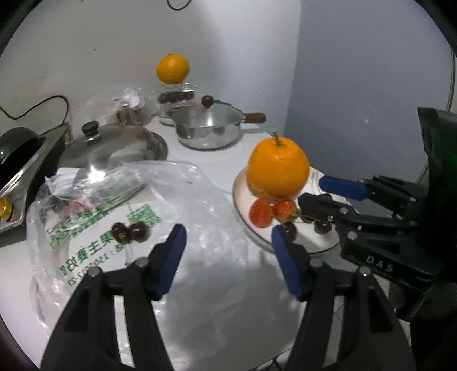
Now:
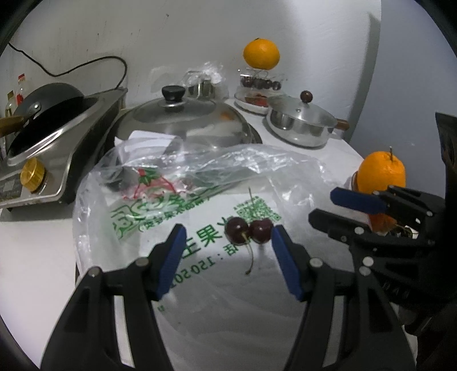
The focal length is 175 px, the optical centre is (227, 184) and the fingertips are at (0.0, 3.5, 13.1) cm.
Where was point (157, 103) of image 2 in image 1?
[80, 140]
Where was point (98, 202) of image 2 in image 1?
[39, 223]
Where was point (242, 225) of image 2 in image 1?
[120, 228]
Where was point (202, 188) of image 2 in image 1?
[102, 203]
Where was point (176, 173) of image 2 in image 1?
[83, 196]
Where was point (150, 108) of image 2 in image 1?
[75, 145]
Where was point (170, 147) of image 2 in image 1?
[76, 178]
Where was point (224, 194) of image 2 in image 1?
[123, 205]
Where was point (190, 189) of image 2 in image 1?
[94, 205]
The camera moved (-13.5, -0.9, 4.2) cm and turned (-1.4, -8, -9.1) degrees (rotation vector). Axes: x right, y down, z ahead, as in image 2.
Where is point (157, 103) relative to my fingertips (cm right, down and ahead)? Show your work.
In image 1: (80, 140)
Lens distortion: too large to triangulate
Depth: about 27.4 cm
Right of the camera: about -12.7 cm
Down from the camera: about -14.5 cm
From the fingertips = (right, down, depth) - fingertips = (-12.7, -14.5, 27.4) - (0.0, 3.5, 13.1) = (-12.7, -18.0, 14.3) cm
Between the fingers? no
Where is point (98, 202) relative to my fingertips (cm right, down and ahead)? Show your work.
In image 1: (39, 223)
Lens distortion: too large to triangulate
Depth: about 11.5 cm
Right of the camera: about -10.6 cm
Down from the camera: about 1.5 cm
From the fingertips = (right, down, depth) - fingertips = (-10.6, 1.5, 11.5) - (0.0, 3.5, 13.1) = (-10.6, -2.0, -1.6) cm
Between the fingers? no
